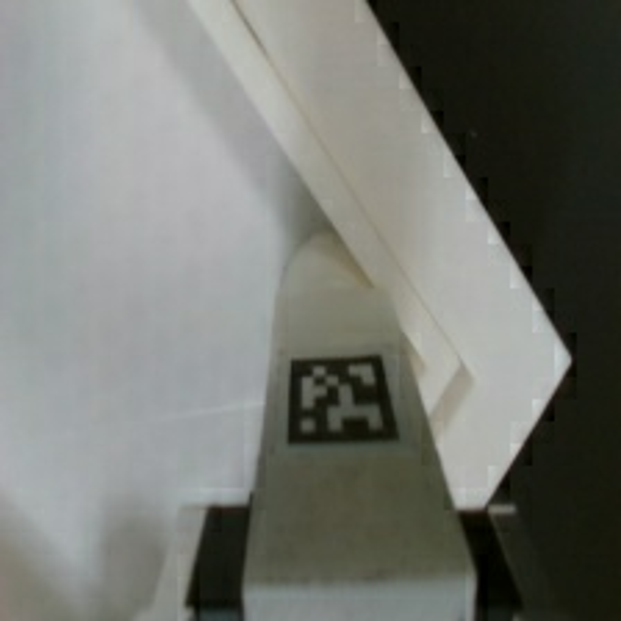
Between the spot at (370, 281) and the spot at (586, 464), the one that comes first in depth is the spot at (370, 281).
The distance between the lens and the spot at (544, 212) is 0.146 m.
From the lens, the spot at (239, 439) is about 0.160 m away.
The spot at (447, 87) is at a depth of 0.137 m.
Looking through the camera, the spot at (145, 453) is about 0.160 m away.
The segment joining the spot at (544, 212) and the spot at (589, 511) has a length of 0.074 m.
The camera sees the spot at (589, 511) at a depth of 0.171 m.
